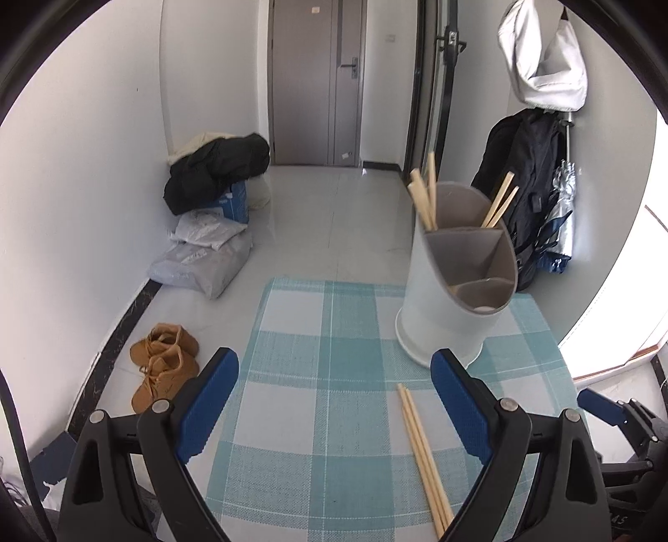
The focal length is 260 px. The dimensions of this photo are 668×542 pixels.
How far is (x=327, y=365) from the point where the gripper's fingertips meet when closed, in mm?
150

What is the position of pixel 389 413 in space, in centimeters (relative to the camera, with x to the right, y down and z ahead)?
(5.6, 12.8, 22.9)

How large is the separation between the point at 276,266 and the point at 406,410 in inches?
36.98

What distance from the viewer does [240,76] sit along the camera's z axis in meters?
1.354

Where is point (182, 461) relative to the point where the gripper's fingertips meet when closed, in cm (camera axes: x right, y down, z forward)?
(-4.2, 1.5, -8.1)

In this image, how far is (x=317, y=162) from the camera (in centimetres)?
230.0

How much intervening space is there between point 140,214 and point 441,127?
1185mm

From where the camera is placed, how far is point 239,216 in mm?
1197

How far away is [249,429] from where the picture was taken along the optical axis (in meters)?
0.207

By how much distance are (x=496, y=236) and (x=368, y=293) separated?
191mm

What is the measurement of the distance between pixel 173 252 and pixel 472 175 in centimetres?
124.4

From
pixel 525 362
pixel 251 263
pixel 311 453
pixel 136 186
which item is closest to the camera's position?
pixel 311 453

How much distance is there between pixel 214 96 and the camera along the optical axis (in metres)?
1.126

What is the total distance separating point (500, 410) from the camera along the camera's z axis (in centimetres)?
6.4

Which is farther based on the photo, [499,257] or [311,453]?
[499,257]

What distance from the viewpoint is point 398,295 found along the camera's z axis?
36.1 centimetres

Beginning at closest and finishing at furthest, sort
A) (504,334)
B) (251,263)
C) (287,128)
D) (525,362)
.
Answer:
(525,362) < (504,334) < (251,263) < (287,128)

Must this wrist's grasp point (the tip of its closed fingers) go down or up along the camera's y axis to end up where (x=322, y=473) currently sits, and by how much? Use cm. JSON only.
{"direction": "down", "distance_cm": 13.1}

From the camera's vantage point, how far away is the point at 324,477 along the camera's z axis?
17.8 cm

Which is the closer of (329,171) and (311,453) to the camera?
(311,453)

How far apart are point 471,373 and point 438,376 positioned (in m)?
0.210

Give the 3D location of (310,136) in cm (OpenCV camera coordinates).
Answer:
(-21.4, -138.0, 211.8)

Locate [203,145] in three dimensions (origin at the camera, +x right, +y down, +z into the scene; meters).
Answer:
(-0.536, -0.576, 0.852)

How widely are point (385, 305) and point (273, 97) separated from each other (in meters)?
2.382

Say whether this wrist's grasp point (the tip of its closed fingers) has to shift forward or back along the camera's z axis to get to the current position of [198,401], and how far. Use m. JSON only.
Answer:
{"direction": "back", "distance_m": 0.059}

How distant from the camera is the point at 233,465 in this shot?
177 mm
